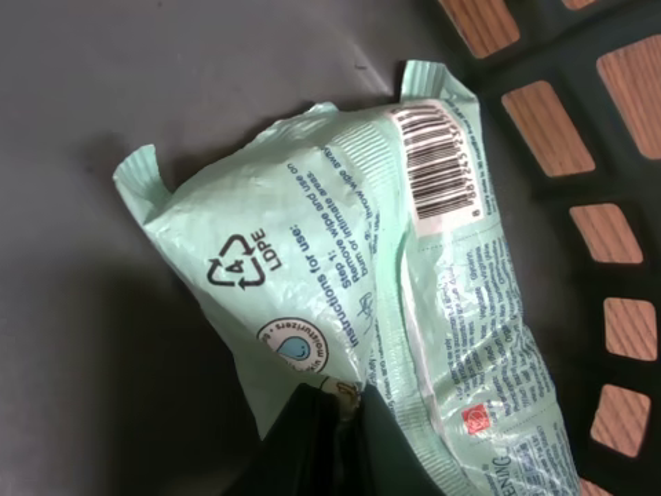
Operator: Estimate the camera's range to the barcode @ (444, 186). Tell me briefly.
Robot: Looks like 96 mm.
Operator: Work out how far the pale green packet @ (327, 239) is from the camera's viewpoint. Answer in a sentence.
Robot: Its depth is about 82 mm.
Operator: What length does the barcode @ (444, 186) have? Tell me briefly.
Robot: Maybe 27 mm.
Operator: What's the actual width across the barcode @ (444, 186)? Answer in a sentence.
Robot: I'd estimate 14 mm.
